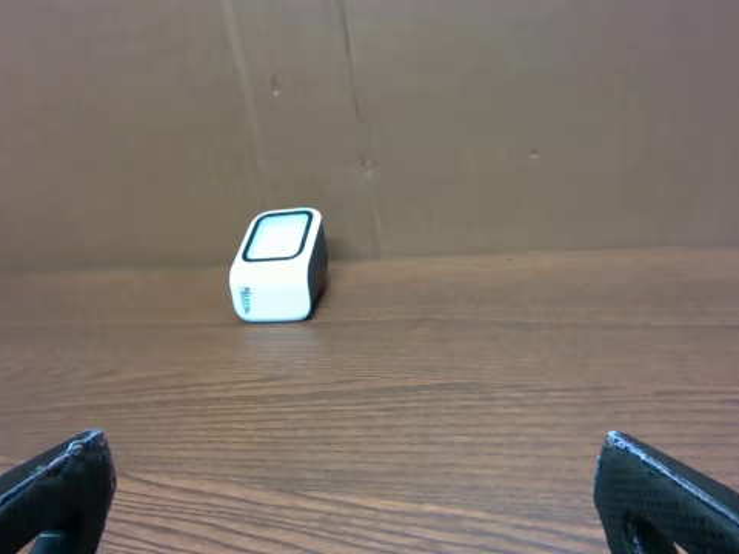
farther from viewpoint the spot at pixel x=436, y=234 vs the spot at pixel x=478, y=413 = The spot at pixel x=436, y=234.
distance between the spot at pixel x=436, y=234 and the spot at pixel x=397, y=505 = 39 centimeters.
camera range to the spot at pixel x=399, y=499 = 31 centimeters.
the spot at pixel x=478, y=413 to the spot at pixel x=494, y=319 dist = 13 centimeters.
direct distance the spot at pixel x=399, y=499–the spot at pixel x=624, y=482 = 25 centimeters.
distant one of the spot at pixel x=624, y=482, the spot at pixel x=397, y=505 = The spot at pixel x=397, y=505.
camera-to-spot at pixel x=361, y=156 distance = 62 centimeters.
